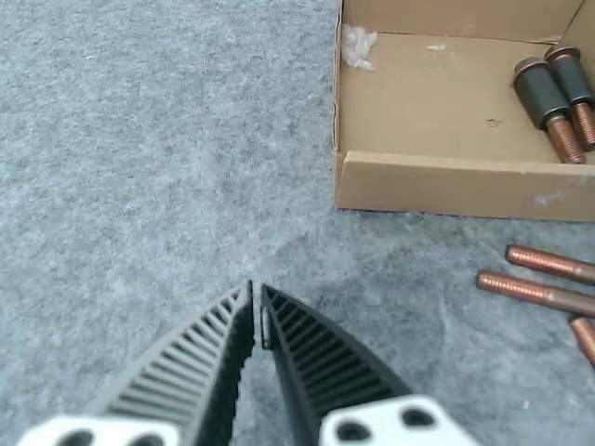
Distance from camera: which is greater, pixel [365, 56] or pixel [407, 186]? Pixel [365, 56]
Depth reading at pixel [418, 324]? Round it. 19 centimetres
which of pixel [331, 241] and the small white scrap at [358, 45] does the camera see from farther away The small white scrap at [358, 45]
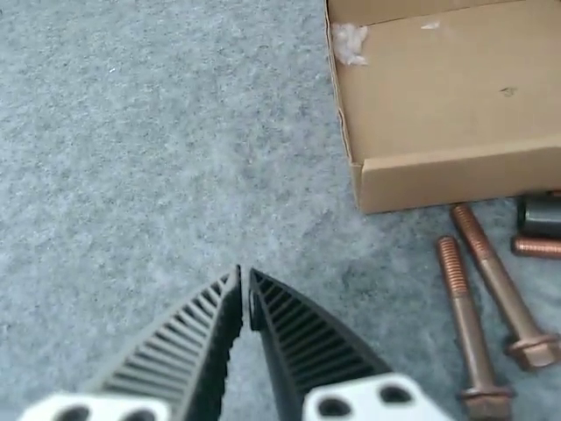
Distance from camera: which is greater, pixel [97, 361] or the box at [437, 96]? The box at [437, 96]
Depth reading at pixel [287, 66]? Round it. 24 centimetres
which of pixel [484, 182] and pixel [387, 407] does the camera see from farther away Pixel [484, 182]
